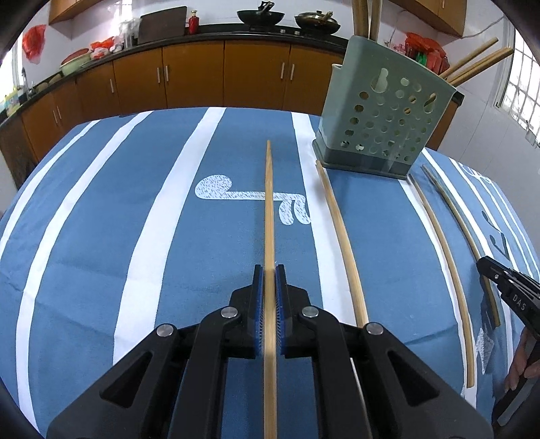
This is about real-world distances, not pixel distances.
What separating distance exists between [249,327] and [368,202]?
0.17 meters

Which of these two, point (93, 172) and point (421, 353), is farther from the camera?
point (93, 172)

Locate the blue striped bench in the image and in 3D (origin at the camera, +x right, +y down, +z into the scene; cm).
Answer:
(101, 236), at (-13.9, 1.5, 13.1)

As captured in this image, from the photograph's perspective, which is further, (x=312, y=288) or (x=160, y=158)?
(x=160, y=158)

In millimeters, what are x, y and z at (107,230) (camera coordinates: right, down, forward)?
(-136, 9, 136)

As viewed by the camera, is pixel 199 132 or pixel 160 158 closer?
pixel 160 158

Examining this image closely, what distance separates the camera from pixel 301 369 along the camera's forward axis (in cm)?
9.6

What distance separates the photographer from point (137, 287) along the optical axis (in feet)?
0.37

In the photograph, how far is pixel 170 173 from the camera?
187 mm

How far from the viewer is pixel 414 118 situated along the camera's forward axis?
0.16 m

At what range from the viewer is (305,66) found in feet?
3.28

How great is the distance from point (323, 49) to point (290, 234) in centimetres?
131.0

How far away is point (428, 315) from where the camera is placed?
0.12 meters

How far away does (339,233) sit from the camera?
0.527 feet

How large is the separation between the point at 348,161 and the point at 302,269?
14.0 centimetres

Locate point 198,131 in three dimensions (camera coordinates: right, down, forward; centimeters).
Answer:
(-9.1, -11.4, 24.2)

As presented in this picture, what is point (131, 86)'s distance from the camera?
93.4 centimetres

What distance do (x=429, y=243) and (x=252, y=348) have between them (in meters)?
0.20
